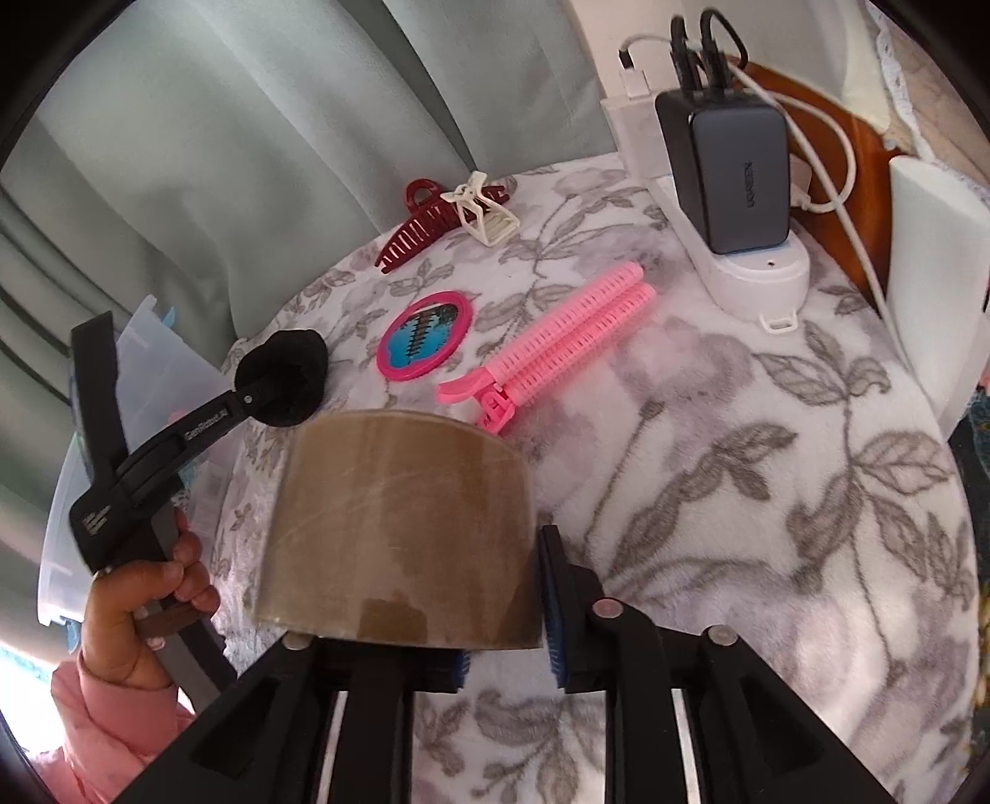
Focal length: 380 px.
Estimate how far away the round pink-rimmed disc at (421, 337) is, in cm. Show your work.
Physical span ≈ 7.2 cm
Endpoints: (384, 376), (464, 295)
Apparent span = √((464 - 384)² + (376 - 295)²) = 114 px
Depth = focal length × physical span / apparent span = 380 × 7.2 / 114 = 24.0 cm
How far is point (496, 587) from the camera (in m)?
0.083
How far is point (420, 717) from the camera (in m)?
0.123
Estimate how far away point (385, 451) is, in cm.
8.5
